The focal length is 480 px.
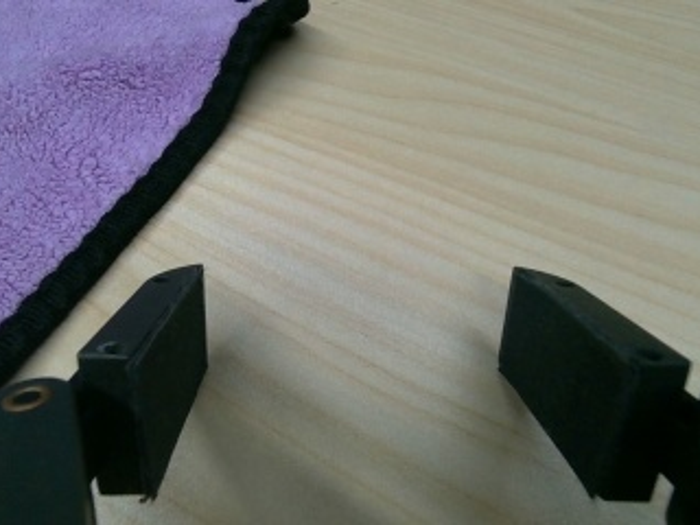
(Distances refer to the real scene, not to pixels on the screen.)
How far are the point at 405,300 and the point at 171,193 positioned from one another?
6.9 cm

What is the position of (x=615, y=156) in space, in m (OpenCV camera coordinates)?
(0.077, -0.031, 0.145)

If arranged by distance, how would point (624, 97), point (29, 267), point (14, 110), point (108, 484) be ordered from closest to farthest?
point (108, 484) < point (29, 267) < point (14, 110) < point (624, 97)

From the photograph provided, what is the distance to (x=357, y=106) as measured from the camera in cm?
14.9

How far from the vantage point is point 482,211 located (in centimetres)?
13.1

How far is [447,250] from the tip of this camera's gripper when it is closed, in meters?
0.03

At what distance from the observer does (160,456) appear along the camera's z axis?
0.07 m

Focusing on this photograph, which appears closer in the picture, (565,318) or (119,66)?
(565,318)

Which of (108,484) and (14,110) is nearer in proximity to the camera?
(108,484)

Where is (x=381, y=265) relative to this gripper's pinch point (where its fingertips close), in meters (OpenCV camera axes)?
(0.009, -0.006, 0.008)

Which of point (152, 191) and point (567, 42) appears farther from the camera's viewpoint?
point (567, 42)

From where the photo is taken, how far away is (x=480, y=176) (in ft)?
0.45

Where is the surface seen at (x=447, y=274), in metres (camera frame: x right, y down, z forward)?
(0.024, 0.003, 0.121)

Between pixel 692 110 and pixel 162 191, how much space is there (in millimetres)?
163

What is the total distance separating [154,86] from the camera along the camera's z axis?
5.71 inches

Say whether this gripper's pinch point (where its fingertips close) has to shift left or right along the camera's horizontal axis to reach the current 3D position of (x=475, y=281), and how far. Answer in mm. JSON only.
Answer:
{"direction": "right", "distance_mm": 32}

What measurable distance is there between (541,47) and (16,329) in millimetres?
182

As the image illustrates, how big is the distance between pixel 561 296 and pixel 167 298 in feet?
0.20

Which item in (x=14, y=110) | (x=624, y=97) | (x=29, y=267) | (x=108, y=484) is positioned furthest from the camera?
(x=624, y=97)

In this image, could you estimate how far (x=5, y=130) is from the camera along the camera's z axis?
0.437 feet

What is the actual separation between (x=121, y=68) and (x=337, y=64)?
0.07m

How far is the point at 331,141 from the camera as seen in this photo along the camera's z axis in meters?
0.14

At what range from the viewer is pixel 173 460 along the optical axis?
3.67 inches

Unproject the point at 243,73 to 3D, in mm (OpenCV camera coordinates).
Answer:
(-34, -61, 151)

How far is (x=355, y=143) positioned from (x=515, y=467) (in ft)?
0.30

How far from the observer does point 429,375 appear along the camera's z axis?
0.351 feet

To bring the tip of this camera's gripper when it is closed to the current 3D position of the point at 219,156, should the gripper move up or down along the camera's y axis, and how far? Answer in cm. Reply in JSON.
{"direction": "up", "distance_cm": 3.7}
